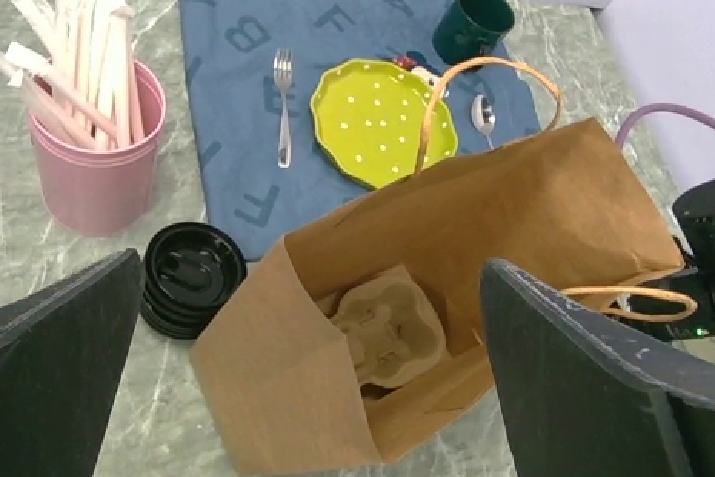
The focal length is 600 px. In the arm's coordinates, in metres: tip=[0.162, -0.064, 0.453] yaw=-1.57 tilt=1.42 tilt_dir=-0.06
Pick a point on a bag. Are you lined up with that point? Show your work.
Bag: at (555, 203)
Spot straight below the gripper: (146, 460)
Error right in the picture ≈ 0.259 m
Error up in the picture ≈ 0.173 m
Picture right, in the arm's axes = (cos(yaw), sin(yaw)) = (cos(-1.57), sin(-1.57)) = (0.001, -1.000)
Picture up, in the arm's axes = (-sin(yaw), cos(yaw)) = (1.000, 0.001)
Move = error right * picture right + error up * picture up = 0.259 * (0.001, -1.000) + 0.173 * (1.000, 0.001) = (0.173, -0.259) m
Goal = tip + move = (0.162, -0.064) + (0.173, -0.259) = (0.335, -0.323) m
Length of the move = sqrt(0.173^2 + (-0.259)^2) = 0.311 m
Lined up (within 0.02 m)? 0.311 >= 0.02, so no
